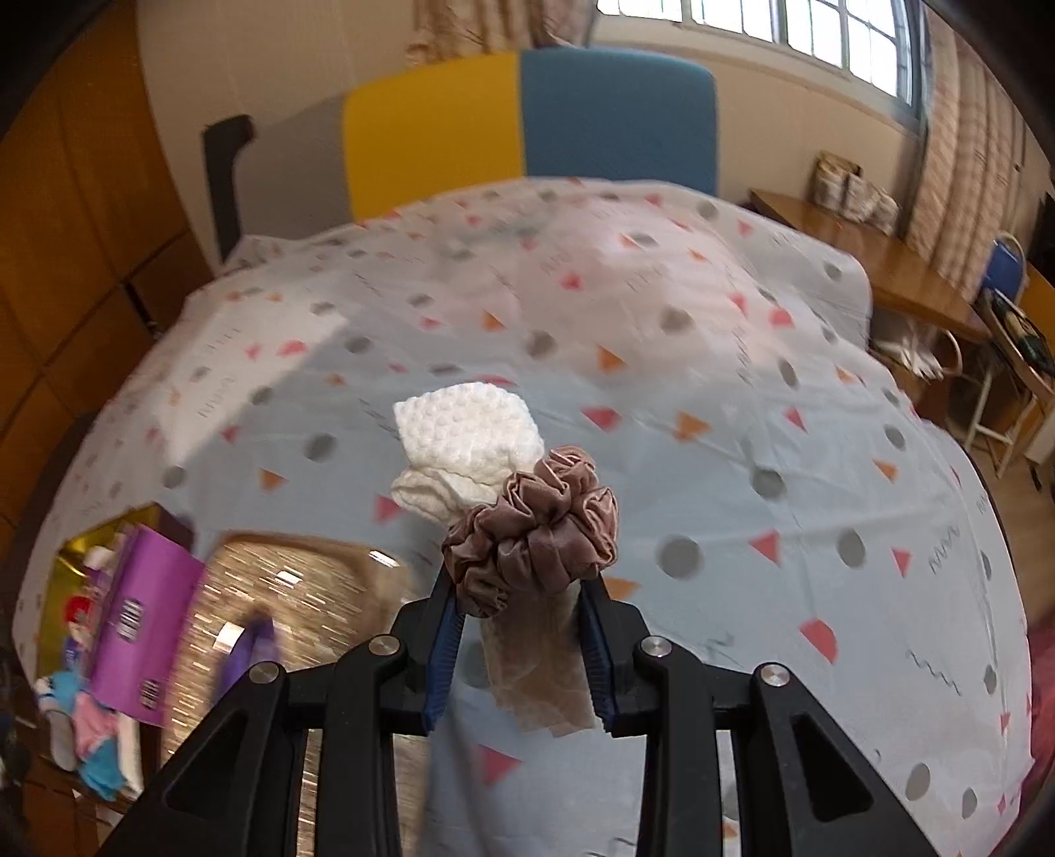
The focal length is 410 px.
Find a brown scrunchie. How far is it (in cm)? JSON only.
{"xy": [551, 528], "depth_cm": 9.8}
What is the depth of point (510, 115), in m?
0.56
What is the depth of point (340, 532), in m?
0.29
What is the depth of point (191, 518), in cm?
30.4
